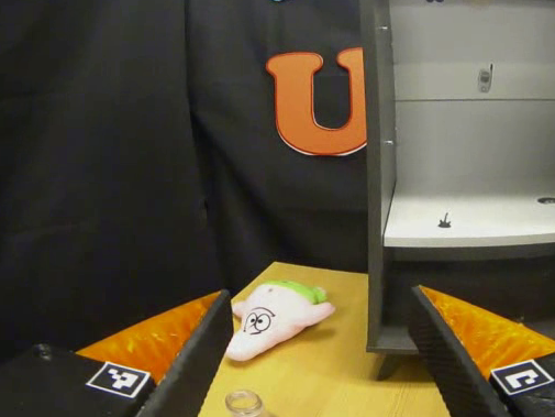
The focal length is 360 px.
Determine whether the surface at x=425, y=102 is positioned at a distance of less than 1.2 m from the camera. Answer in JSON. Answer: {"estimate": true}
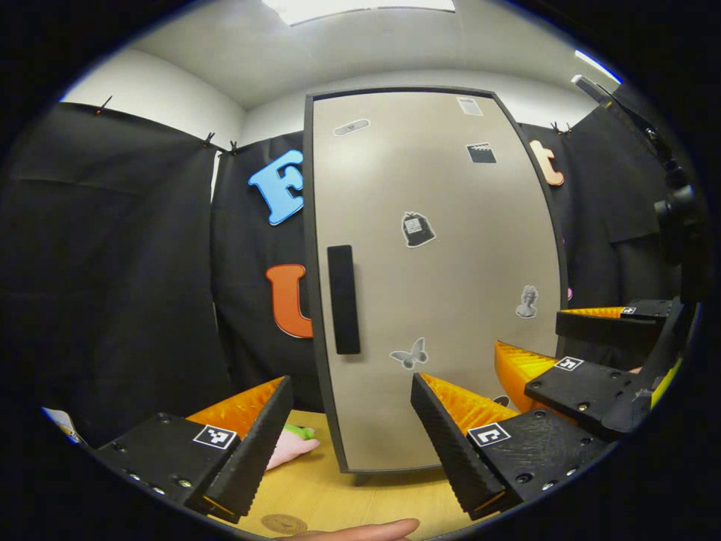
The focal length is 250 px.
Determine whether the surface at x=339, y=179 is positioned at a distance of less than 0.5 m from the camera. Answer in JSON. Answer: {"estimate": true}
